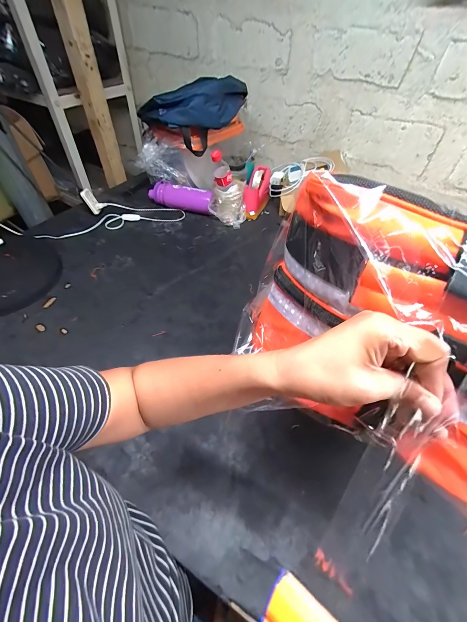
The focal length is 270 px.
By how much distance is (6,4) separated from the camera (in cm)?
85.3

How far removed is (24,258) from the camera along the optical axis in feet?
2.48

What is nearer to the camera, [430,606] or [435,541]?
[430,606]

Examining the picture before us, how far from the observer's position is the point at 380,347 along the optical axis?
0.18m

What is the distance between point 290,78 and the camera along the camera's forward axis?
3.318ft

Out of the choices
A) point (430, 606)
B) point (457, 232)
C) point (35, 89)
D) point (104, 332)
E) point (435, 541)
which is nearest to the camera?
point (457, 232)

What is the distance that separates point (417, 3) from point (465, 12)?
13.2 cm

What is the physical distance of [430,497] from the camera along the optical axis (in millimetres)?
447

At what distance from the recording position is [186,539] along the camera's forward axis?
15.90 inches

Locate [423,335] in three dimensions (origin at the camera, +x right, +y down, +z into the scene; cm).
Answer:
(12.0, 1.5, 17.3)

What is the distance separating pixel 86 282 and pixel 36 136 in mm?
852

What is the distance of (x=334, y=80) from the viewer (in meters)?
0.95

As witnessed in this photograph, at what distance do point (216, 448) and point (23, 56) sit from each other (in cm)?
134.2

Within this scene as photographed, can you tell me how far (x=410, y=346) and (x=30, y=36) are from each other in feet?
4.51

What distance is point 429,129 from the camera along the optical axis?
2.961 feet

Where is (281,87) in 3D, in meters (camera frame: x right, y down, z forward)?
(0.182, -0.852, 1.045)

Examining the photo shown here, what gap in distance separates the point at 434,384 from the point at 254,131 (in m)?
1.30

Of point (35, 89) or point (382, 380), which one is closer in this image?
point (382, 380)

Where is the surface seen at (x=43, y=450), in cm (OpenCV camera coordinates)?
(-13.9, 10.2, 20.1)

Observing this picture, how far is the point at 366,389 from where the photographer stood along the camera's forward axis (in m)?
0.18

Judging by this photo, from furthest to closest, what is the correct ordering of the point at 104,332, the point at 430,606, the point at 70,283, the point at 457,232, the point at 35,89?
1. the point at 35,89
2. the point at 70,283
3. the point at 104,332
4. the point at 430,606
5. the point at 457,232

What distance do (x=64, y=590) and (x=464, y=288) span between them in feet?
1.04

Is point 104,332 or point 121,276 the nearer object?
point 104,332
